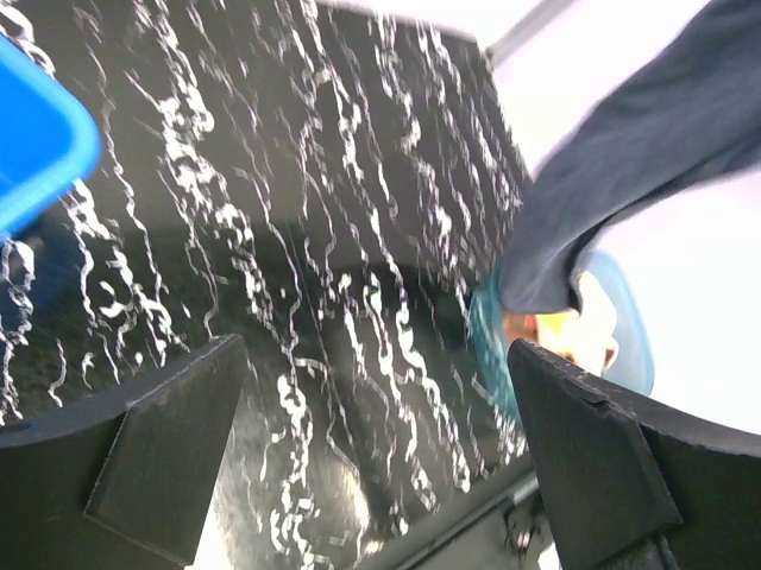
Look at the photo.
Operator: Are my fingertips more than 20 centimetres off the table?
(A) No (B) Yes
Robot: B
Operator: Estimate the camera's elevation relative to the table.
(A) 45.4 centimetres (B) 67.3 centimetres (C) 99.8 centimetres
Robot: A
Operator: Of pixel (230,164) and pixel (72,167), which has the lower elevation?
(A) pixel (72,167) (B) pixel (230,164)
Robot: B
